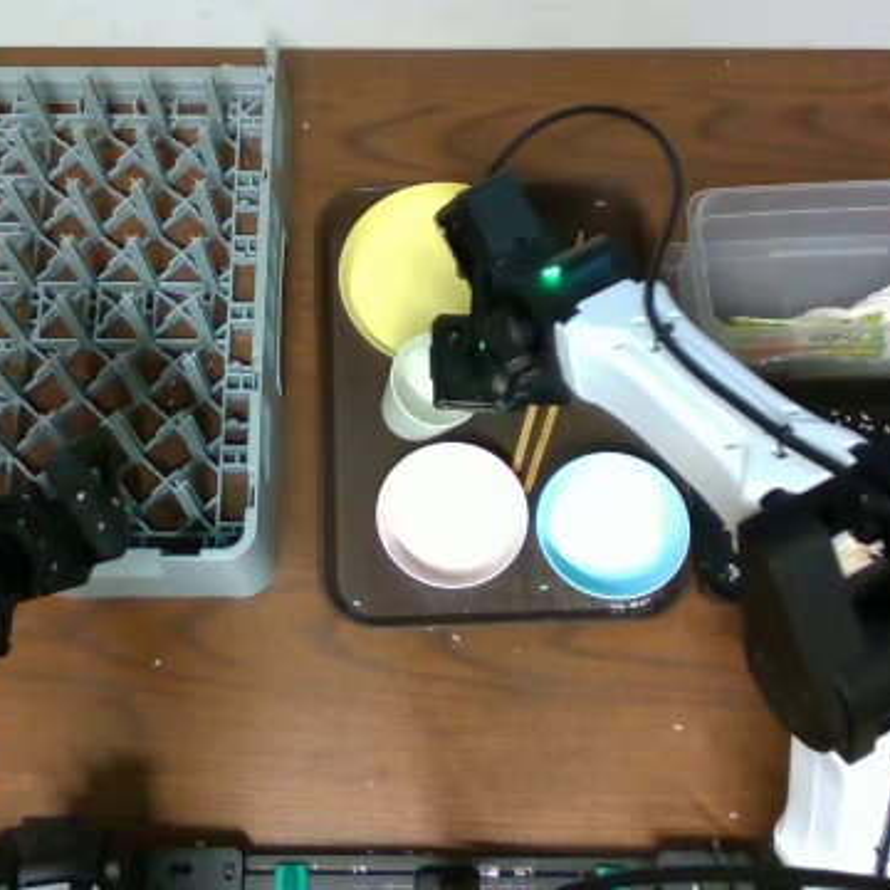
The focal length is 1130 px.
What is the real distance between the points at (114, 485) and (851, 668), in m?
0.392
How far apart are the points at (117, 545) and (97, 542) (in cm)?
1.1
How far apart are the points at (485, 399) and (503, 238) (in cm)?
14.8
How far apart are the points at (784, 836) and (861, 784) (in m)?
0.127
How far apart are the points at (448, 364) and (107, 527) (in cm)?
30.3
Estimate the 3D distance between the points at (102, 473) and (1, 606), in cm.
11.1
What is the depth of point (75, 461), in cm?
58.5
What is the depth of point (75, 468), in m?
0.588
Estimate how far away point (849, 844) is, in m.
0.608
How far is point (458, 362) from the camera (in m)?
0.810
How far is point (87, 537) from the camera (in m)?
0.605
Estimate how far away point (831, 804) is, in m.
0.590
